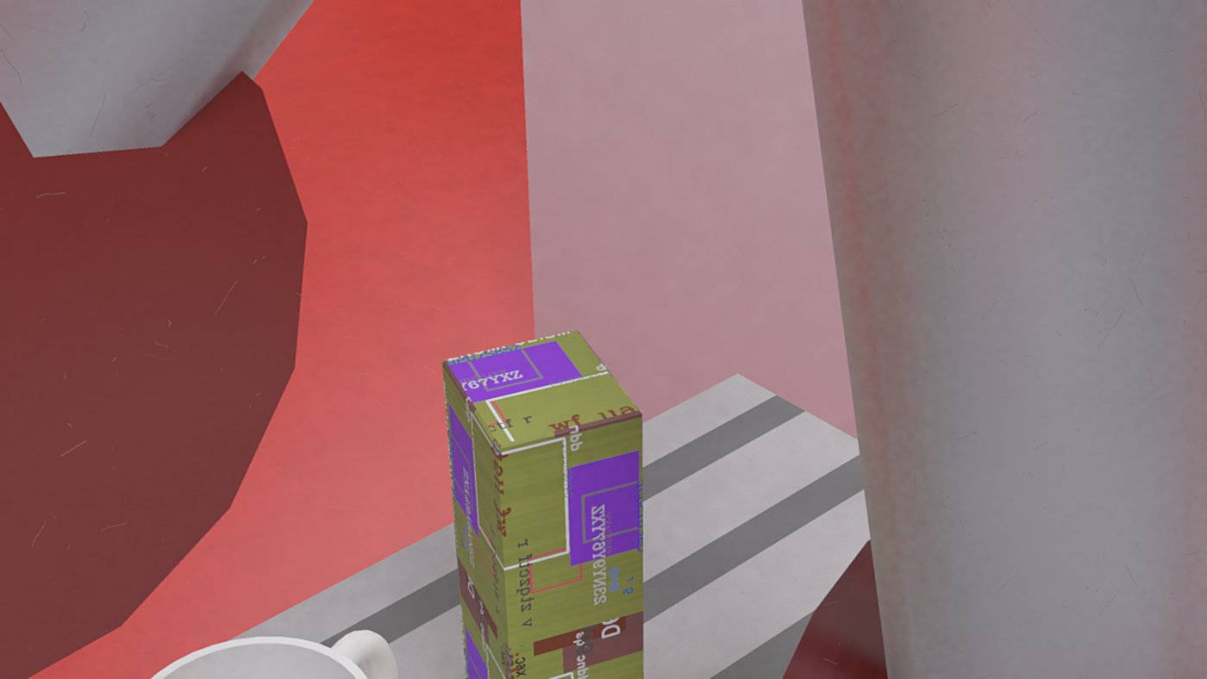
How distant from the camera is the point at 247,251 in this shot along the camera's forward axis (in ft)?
0.788

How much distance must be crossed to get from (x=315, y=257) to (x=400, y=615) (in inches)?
78.44

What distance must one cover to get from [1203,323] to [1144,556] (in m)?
0.052

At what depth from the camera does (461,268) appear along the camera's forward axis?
8.537ft

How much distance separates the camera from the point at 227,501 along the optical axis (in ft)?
0.834

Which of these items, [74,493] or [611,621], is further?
[611,621]

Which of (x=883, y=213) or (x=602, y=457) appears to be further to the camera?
(x=602, y=457)

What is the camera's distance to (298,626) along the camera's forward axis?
2.250 ft

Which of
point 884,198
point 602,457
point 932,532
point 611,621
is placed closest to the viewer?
point 884,198

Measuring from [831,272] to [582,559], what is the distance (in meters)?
1.357

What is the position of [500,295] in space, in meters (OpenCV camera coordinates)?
(-0.147, -0.063, 2.534)

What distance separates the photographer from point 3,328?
0.216 metres

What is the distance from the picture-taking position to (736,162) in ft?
6.130

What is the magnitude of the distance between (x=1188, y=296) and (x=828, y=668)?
0.531ft

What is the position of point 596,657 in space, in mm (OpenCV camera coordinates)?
(-2, 91, 510)

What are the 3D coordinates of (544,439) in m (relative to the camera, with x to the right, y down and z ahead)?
(-0.015, 0.026, 0.464)

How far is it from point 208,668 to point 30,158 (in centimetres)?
35.8

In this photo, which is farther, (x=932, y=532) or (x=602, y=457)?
(x=602, y=457)

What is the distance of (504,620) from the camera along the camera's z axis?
19.38 inches

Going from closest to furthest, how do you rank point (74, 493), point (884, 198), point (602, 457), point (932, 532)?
point (74, 493) → point (884, 198) → point (932, 532) → point (602, 457)

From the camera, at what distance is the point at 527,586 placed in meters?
0.486

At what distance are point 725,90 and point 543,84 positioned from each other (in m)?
0.310

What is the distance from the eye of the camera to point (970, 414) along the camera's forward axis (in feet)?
0.985
